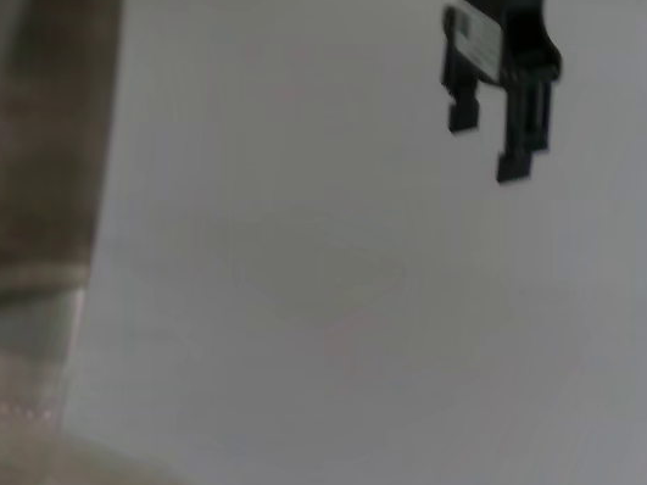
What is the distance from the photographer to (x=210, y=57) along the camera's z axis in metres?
0.347

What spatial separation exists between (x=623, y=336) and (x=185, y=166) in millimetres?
231

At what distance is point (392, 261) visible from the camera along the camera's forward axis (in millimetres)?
360

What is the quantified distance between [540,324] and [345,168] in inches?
4.89

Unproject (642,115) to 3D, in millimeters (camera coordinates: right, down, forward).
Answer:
(152, -61, 355)

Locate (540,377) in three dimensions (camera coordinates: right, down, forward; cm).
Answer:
(10.8, 6.7, 36.8)

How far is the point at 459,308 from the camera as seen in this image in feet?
1.193

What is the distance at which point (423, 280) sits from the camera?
1.186 feet

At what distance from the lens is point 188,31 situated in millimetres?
346

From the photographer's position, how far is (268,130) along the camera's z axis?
0.352 metres

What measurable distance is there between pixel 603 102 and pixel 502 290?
0.332 ft

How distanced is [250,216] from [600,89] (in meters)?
0.177

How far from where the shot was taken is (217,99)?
0.349m

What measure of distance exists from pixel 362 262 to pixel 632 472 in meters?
0.175

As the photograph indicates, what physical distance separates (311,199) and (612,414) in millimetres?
186

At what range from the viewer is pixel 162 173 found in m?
0.352

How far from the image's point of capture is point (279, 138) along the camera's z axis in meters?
0.352

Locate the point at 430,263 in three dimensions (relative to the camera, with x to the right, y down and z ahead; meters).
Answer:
(0.053, 0.010, 0.361)
